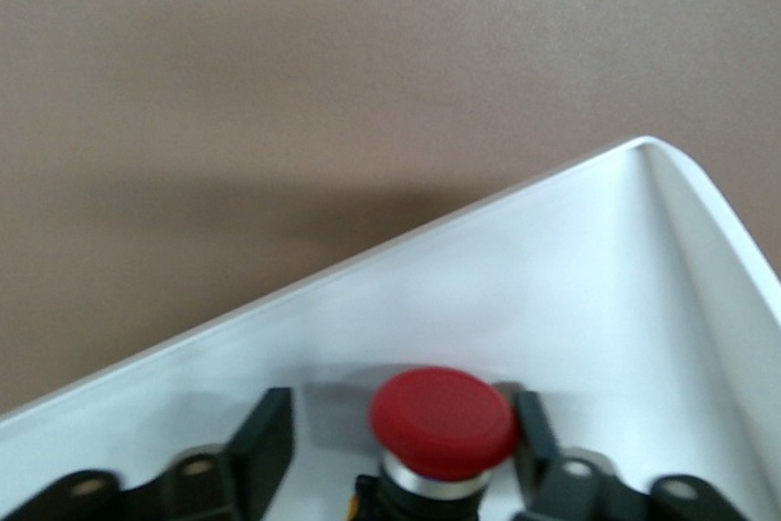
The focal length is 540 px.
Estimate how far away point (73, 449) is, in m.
0.159
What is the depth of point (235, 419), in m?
0.158
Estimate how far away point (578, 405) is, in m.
0.161
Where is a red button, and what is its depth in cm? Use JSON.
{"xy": [440, 419], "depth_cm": 14.1}
